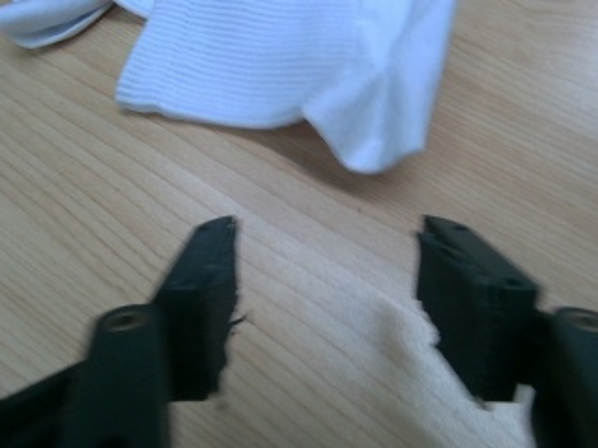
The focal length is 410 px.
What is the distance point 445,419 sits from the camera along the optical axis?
0.125m

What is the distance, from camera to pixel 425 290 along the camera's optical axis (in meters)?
0.095

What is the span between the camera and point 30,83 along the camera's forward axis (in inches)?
8.00

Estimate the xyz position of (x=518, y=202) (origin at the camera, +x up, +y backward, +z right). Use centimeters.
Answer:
(0.8, -15.3, 8.2)

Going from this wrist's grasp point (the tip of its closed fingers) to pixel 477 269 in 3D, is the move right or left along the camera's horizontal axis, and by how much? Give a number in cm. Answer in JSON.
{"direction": "right", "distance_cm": 2.6}

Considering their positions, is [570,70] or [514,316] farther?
[570,70]

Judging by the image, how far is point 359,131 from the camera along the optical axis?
6.08 inches

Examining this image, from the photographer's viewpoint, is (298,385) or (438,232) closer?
(438,232)

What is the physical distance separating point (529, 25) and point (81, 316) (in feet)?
0.758

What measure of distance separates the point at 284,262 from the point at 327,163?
4.6 cm

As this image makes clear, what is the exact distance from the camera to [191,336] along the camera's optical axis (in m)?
0.071

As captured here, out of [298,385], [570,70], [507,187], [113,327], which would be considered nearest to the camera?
[113,327]

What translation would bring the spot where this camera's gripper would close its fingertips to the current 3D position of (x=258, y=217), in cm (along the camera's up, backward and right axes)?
(0.9, -4.7, -2.3)

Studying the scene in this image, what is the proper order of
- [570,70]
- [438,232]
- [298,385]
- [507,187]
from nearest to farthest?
[438,232], [298,385], [507,187], [570,70]

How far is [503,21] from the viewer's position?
0.631 feet

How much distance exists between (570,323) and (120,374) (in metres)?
0.069

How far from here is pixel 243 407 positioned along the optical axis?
0.431 feet

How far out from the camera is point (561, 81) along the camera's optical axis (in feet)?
0.575

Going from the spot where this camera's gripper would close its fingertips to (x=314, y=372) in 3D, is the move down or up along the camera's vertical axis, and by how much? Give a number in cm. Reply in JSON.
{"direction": "down", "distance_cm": 4.3}

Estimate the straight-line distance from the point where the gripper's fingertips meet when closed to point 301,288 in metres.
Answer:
0.038

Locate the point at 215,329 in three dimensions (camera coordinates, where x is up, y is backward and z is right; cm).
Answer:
(-1.9, -7.4, -1.5)

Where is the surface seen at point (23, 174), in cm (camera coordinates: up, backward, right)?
(2.2, -17.9, -12.4)

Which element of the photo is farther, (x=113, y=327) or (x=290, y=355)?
(x=290, y=355)

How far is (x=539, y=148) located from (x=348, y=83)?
8.1 centimetres

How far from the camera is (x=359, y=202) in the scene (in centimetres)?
15.9

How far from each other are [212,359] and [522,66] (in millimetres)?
183

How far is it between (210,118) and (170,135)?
0.066 ft
